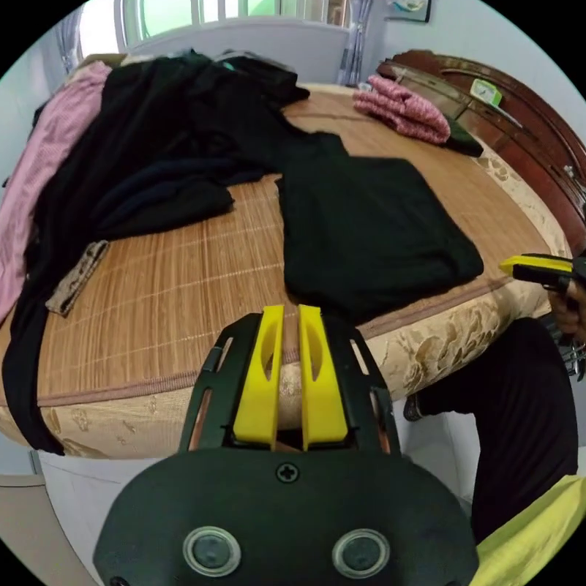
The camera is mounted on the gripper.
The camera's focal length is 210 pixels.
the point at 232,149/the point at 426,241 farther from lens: point at 232,149
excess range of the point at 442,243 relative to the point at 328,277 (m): 0.04
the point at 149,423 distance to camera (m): 0.18
